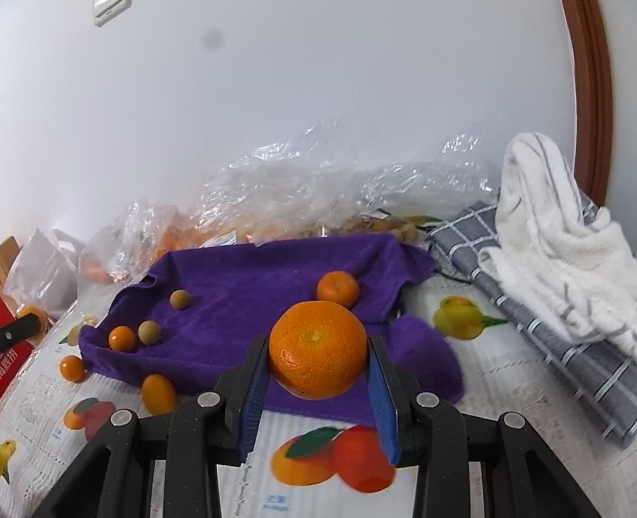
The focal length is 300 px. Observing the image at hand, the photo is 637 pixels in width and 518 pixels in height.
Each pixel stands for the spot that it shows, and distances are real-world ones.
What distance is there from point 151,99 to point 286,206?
31.5 cm

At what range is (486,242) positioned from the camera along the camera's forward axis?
0.30 meters

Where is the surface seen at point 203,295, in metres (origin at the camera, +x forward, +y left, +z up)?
(0.355, 0.146, -0.045)

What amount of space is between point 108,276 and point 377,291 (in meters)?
0.44

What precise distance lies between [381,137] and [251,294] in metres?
0.29

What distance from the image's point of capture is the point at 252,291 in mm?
346

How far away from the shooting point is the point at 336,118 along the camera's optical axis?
1.318 feet

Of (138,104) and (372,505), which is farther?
(138,104)

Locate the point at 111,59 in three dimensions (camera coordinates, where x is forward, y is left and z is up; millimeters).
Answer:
(348, 372, 365)

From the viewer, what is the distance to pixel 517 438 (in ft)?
0.17

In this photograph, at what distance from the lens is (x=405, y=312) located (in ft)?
0.79

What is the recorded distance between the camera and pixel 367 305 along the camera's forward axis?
28.0cm

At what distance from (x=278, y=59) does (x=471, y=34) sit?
294 millimetres

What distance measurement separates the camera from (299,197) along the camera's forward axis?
1.304ft

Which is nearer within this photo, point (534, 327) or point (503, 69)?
point (534, 327)

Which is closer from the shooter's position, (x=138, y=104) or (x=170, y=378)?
(x=170, y=378)

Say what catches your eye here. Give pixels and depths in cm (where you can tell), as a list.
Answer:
- crumpled purple towel [254, 291]: 34.5 cm
- folded grey checked cloth [601, 374]
- white towel [567, 254]: 18.7 cm
- plain white wall [312, 84]: 37.7 cm
- small tangerine [338, 287]: 28.0 cm
- light switch [111, 0]

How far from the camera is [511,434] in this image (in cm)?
5.5
